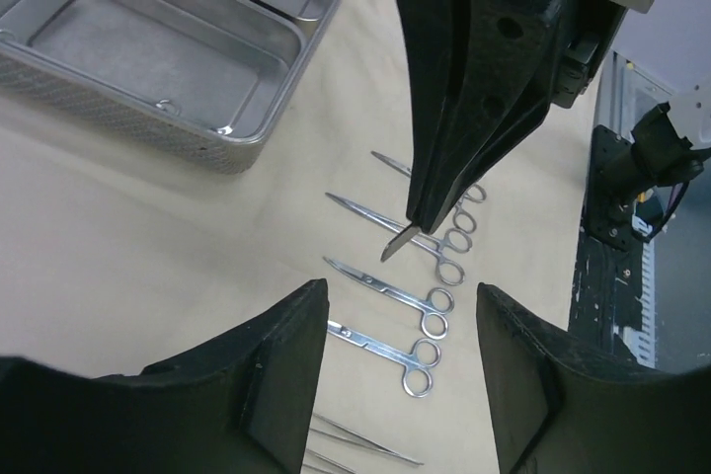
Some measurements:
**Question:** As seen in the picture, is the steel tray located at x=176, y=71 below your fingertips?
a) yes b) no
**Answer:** b)

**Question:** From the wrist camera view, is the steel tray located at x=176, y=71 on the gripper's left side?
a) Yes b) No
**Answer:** a)

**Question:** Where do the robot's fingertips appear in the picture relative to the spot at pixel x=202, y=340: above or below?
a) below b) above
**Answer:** b)

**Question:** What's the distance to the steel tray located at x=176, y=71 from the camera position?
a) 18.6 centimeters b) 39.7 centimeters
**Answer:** b)

